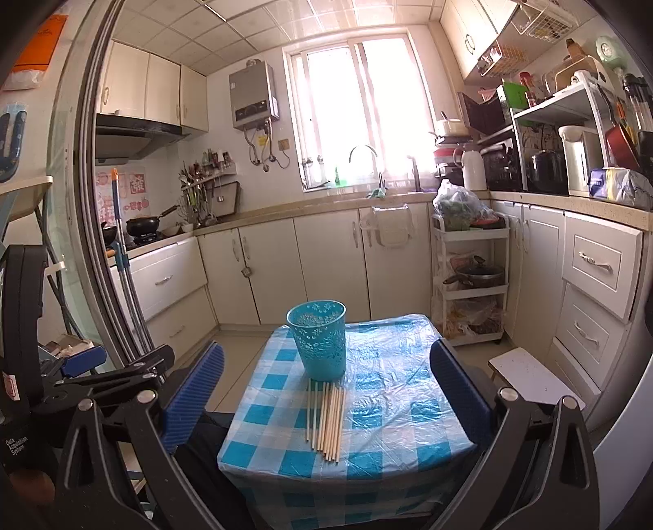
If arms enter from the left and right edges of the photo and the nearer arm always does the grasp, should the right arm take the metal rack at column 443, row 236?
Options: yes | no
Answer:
yes
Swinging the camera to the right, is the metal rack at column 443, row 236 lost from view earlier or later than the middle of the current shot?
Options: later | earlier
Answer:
later
